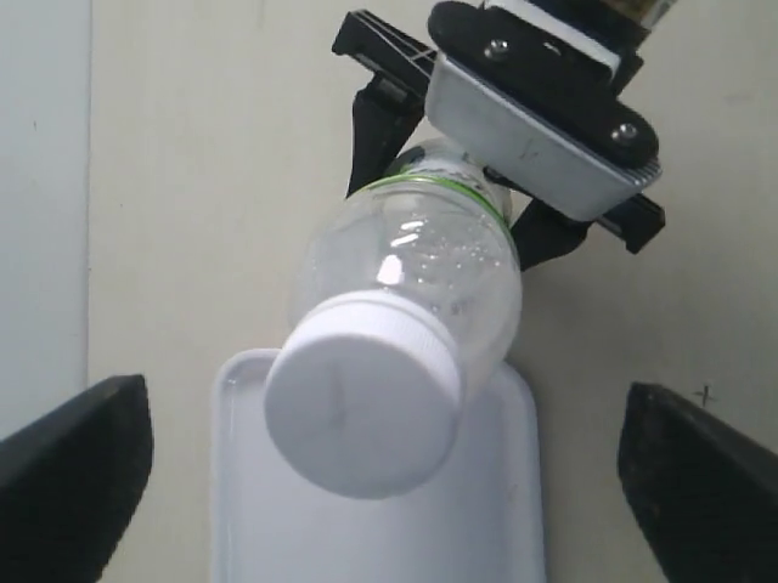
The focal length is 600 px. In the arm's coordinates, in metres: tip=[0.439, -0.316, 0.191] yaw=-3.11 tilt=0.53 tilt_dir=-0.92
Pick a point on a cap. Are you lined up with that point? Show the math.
Cap: pixel (361, 395)
Where the gripper would land: (395, 423)
Offset right in the picture ≈ -0.003 m
Offset up in the picture ≈ 0.007 m
Picture right, in the arm's axes = (cos(yaw), sin(yaw)) = (cos(-3.11), sin(-3.11)) = (-1.000, -0.032)
Picture up, in the arm's axes = (-sin(yaw), cos(yaw)) = (0.032, -1.000)
Move = offset right * picture right + offset up * picture up = -0.003 * (-1.000, -0.032) + 0.007 * (0.032, -1.000) = (0.003, -0.007) m
New position = tip + move = (0.439, -0.316) + (0.003, -0.007) = (0.442, -0.323) m
Length of the move = sqrt(0.003^2 + (-0.007)^2) = 0.008 m
Lined up (within 0.02 m)? 0.008 < 0.02, so yes
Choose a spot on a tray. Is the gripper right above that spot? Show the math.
Tray: pixel (237, 509)
Where the gripper would land: (395, 423)
Offset right in the picture ≈ -0.166 m
Offset up in the picture ≈ -0.099 m
Picture right, in the arm's axes = (cos(yaw), sin(yaw)) = (cos(-3.11), sin(-3.11)) = (-1.000, -0.032)
Picture up, in the arm's axes = (-sin(yaw), cos(yaw)) = (0.032, -1.000)
Move = offset right * picture right + offset up * picture up = -0.166 * (-1.000, -0.032) + (-0.099) * (0.032, -1.000) = (0.163, 0.104) m
New position = tip + move = (0.439, -0.316) + (0.163, 0.104) = (0.602, -0.212) m
Length of the move = sqrt(0.163^2 + 0.104^2) = 0.193 m
Lined up (within 0.02 m)? 0.193 >= 0.02, so no
